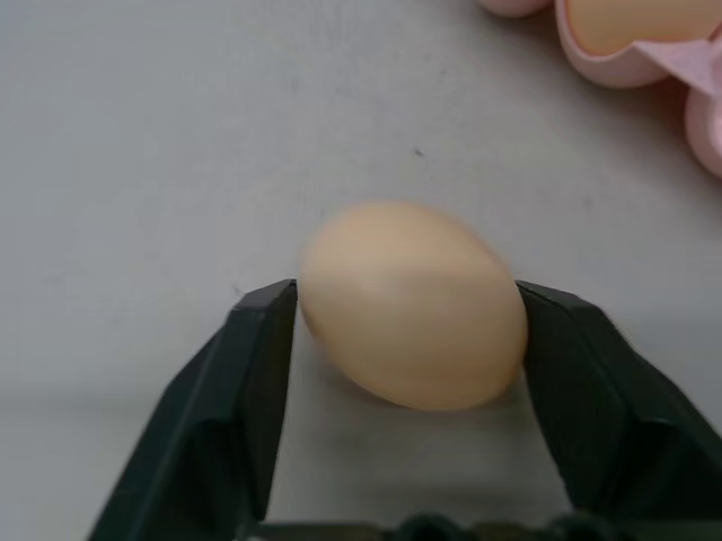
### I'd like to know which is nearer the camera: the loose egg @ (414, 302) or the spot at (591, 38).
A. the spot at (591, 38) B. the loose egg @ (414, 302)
B

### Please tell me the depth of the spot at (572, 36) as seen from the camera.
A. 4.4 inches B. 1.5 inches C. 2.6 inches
A

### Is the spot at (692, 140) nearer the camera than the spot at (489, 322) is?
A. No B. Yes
A

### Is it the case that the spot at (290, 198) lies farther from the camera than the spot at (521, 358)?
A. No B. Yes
B

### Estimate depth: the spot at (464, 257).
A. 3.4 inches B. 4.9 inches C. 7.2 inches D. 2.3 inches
A

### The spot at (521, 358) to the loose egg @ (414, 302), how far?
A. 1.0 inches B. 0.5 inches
A

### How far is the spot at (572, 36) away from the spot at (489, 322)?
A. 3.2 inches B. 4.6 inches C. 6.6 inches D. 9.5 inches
A

